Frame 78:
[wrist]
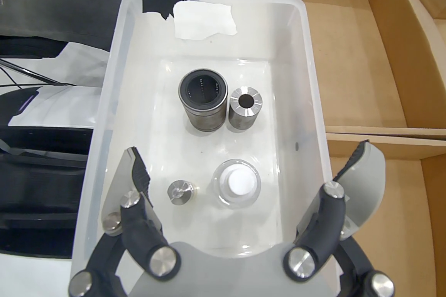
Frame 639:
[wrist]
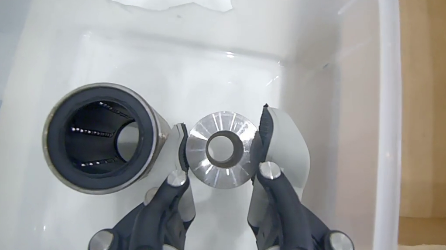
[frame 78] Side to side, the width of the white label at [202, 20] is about 1.7 inches.
